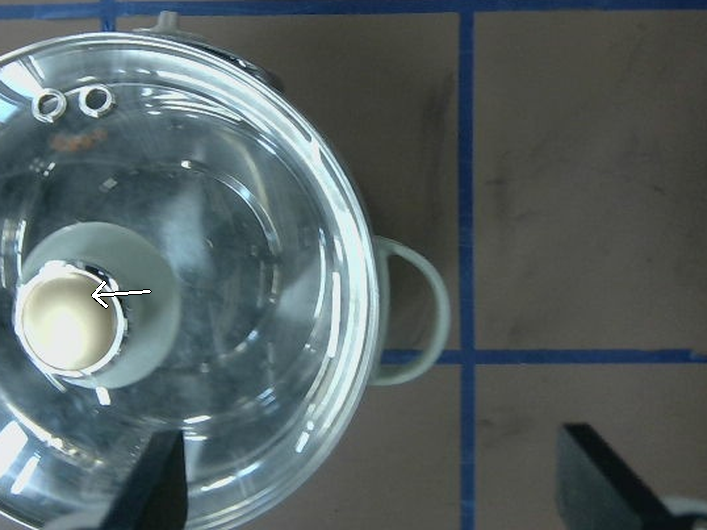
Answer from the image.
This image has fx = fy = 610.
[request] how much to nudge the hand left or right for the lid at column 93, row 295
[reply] left: 10.1cm
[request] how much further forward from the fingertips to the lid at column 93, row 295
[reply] 8.0cm
